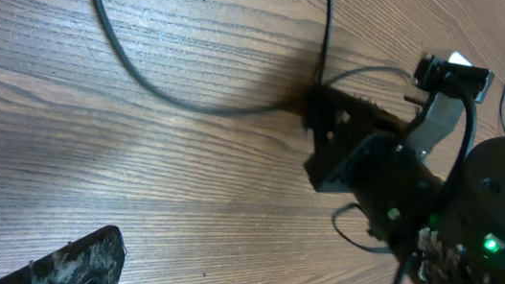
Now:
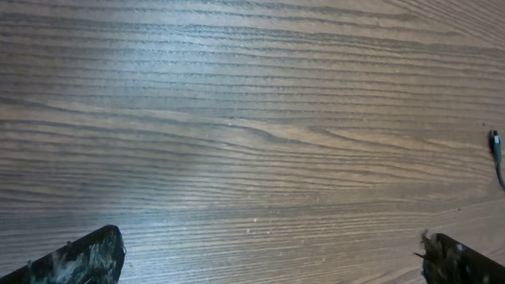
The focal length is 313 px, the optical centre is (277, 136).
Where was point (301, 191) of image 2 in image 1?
[300, 194]
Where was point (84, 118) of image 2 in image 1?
[153, 115]
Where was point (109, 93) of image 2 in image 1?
[177, 96]
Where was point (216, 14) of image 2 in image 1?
[264, 43]
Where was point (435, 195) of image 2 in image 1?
hidden
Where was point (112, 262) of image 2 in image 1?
on the gripper
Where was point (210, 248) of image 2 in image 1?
[226, 238]
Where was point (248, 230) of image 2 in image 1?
[257, 225]
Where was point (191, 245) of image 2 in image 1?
[212, 234]
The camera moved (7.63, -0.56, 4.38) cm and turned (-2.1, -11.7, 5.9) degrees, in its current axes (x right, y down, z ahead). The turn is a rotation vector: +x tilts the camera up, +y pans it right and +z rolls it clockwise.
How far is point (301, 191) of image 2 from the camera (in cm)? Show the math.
In image 1: (300, 194)
Lens distortion: small
Without the rotation = (300, 194) rotated by (2.1, 11.7, -5.9) degrees = (371, 178)
Shift in x = 371 - 301 = 70 px
Pixels from centre = 371 - 277 = 94 px
Depth = (focal length * move right - pixels from centre * move ahead) / shift = (313 * 7.63 - 94 * 4.38) / 70 = (2388.19 - 411.72) / 70 = 1976.47 / 70 = 28.2 cm
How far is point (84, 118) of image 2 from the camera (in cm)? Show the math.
In image 1: (153, 115)
Lens distortion: small
Without the rotation = (153, 115) rotated by (2.1, 11.7, -5.9) degrees = (220, 114)
Shift in x = 220 - 84 = 136 px
Pixels from centre = 220 - 277 = -57 px
Depth = (focal length * move right - pixels from centre * move ahead) / shift = (313 * 7.63 - (-57) * 4.38) / 136 = (2388.19 - (-249.66)) / 136 = 2637.85 / 136 = 19.4 cm
